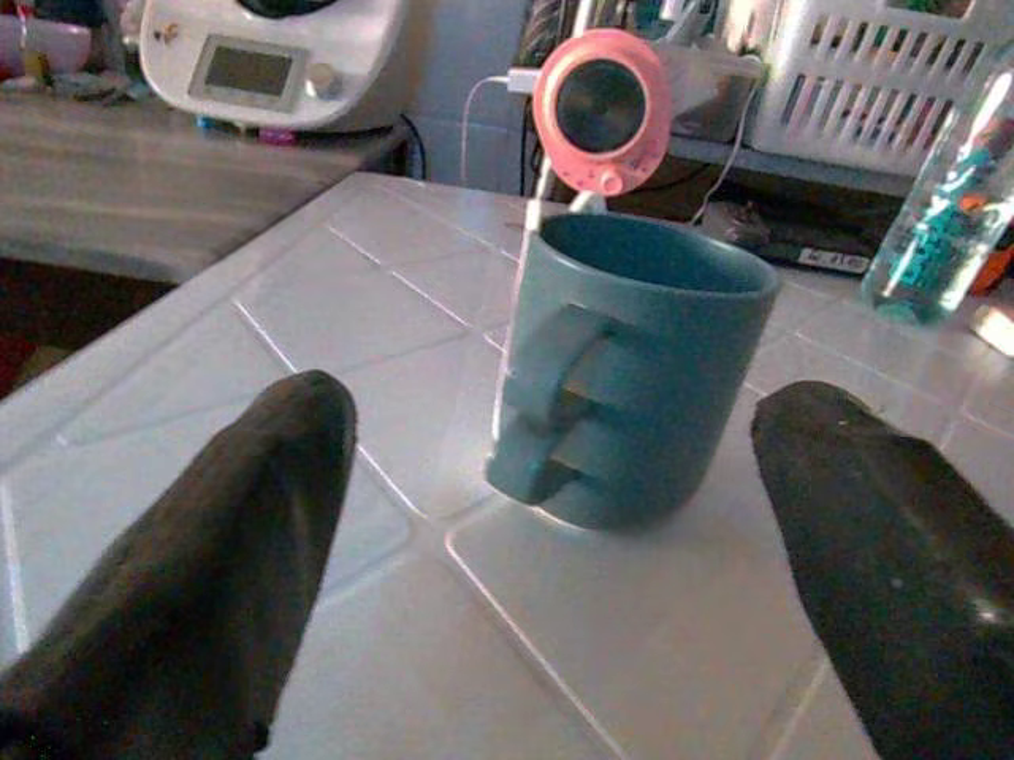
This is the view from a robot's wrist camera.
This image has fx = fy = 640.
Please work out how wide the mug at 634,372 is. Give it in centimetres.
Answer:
7.5
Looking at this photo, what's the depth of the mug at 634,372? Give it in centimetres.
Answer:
18.6
